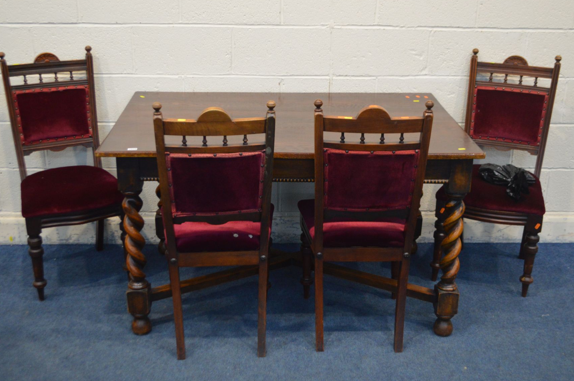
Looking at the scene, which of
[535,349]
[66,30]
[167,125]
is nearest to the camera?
[167,125]

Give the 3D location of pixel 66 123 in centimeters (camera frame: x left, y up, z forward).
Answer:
(106, 32, 285)

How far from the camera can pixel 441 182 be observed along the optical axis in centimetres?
228

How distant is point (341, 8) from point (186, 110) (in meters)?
0.92

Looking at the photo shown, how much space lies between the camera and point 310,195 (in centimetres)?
322

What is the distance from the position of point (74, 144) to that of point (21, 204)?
0.37 meters

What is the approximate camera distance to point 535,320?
258 cm

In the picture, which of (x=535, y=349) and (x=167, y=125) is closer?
(x=167, y=125)

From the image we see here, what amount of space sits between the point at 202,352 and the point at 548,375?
1.31 meters

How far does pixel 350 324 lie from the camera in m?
2.53

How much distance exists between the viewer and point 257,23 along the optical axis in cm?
289

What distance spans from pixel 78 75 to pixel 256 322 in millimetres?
1490

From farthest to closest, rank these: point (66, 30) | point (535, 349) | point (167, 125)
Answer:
point (66, 30), point (535, 349), point (167, 125)

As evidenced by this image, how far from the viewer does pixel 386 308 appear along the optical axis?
8.70 feet

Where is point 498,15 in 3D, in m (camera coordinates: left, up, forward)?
(-1.03, 0.85, 2.92)

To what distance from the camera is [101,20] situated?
2861 millimetres

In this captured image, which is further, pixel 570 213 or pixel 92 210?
pixel 570 213

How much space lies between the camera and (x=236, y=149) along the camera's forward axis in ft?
6.59

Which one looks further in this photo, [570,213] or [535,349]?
[570,213]

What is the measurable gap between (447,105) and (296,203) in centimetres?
94

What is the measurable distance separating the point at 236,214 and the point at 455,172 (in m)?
0.83

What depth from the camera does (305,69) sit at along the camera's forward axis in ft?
9.76

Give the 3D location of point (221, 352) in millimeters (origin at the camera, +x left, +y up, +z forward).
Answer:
(257, -636, 2340)
